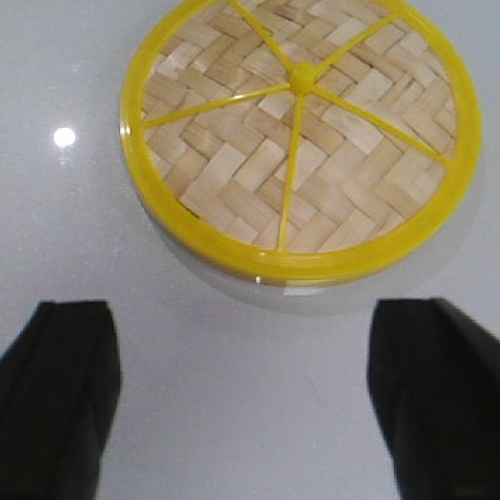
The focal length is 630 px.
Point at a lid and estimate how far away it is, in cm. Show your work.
Location: (301, 122)
Opposite edges: (122, 127), (480, 127)
Apparent size = 480 - 122 = 358 px
Physical size ≈ 21.6 cm
Distance from the camera = focal length * physical size / apparent size = 630 * 21.6 / 358 = 38.0 cm
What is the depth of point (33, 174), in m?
0.385
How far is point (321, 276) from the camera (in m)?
0.340
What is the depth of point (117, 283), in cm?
35.6
